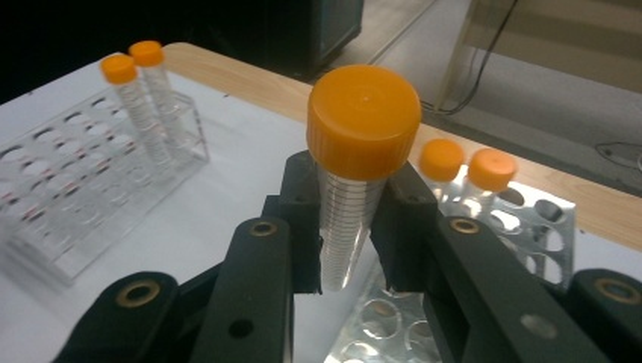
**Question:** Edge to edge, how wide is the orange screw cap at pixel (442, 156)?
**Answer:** The breadth of the orange screw cap at pixel (442, 156) is about 20 mm.

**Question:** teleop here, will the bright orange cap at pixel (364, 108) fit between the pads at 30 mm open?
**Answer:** Yep

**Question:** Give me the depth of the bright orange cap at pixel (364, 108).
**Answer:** By my estimate, the bright orange cap at pixel (364, 108) is 51 mm from the camera.

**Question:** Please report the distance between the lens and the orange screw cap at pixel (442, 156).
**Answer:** From where the picture was taken, the orange screw cap at pixel (442, 156) is about 158 mm away.

